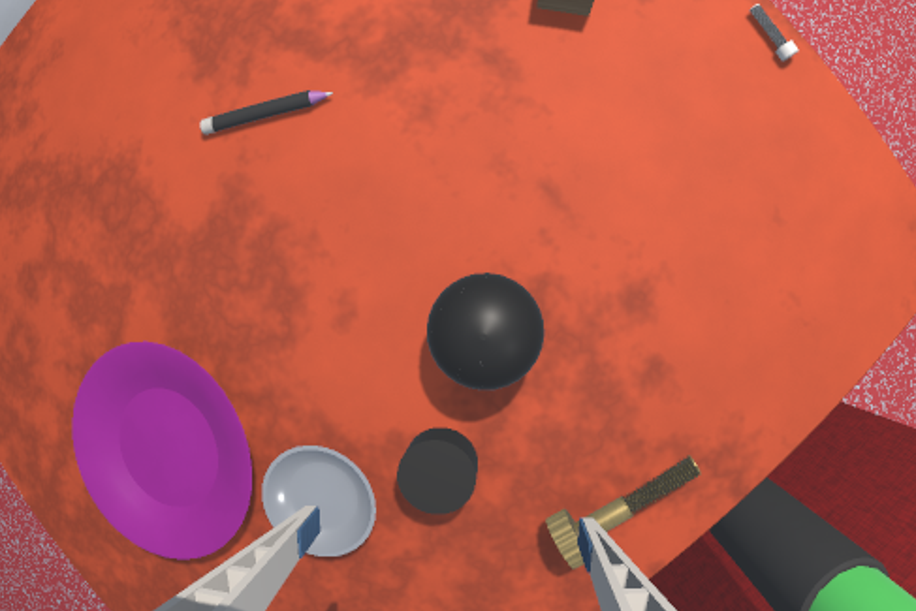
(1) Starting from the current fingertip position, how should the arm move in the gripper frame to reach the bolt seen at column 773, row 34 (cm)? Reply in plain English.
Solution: I'd say 20.7 cm right, 24.1 cm up and 20.9 cm forward.
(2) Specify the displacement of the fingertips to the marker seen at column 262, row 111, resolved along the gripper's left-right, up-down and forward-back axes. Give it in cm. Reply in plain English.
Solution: It needs 14.2 cm left, 17.9 cm up and 21.6 cm forward.
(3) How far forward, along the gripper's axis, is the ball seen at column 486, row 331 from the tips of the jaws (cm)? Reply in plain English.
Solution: Close to 15.8 cm.
